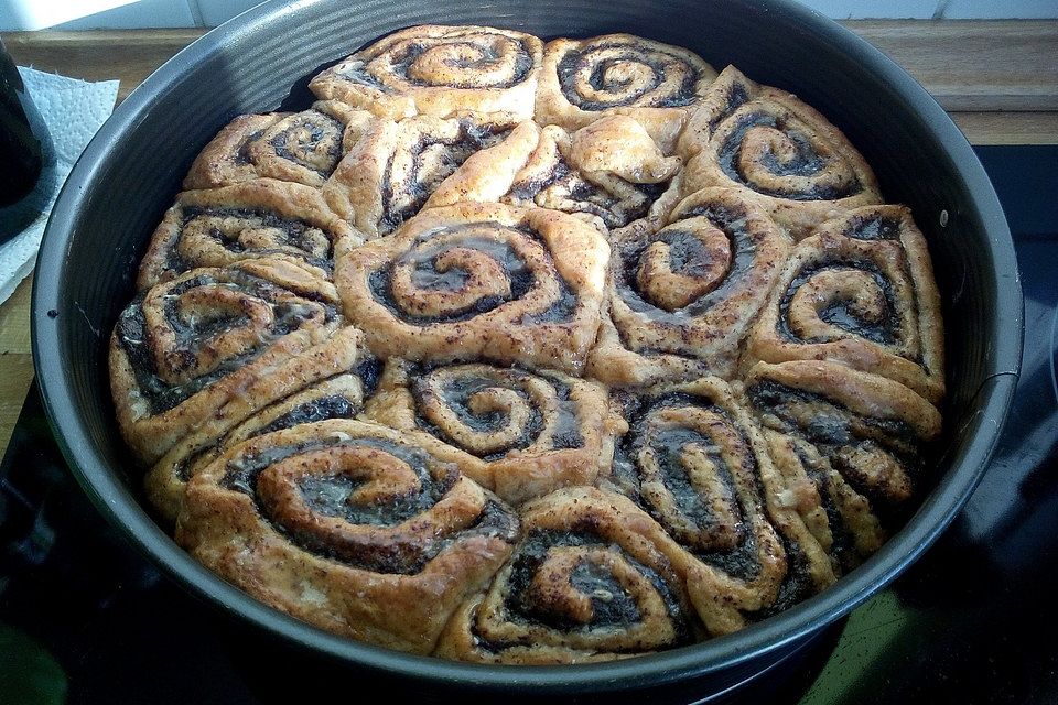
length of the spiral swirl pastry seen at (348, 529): 3.3 inches
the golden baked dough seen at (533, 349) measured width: 9.3 inches
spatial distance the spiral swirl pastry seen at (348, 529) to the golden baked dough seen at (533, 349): 3.1 inches
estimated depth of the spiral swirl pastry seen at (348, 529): 13.3 inches
